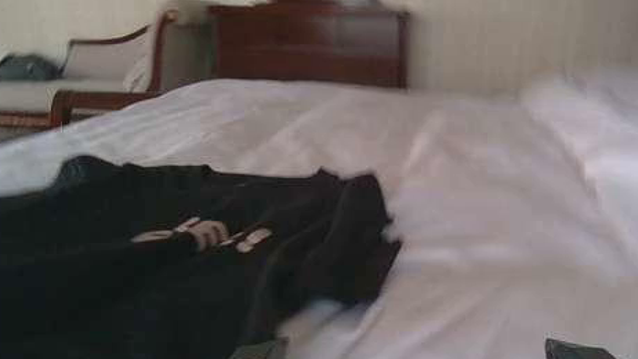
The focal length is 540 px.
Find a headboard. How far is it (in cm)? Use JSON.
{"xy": [283, 40], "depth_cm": 308.4}
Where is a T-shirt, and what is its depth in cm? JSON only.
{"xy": [115, 276], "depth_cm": 44.8}
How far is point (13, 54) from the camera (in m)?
3.61
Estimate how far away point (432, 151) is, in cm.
89.2
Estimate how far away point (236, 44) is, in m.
3.12
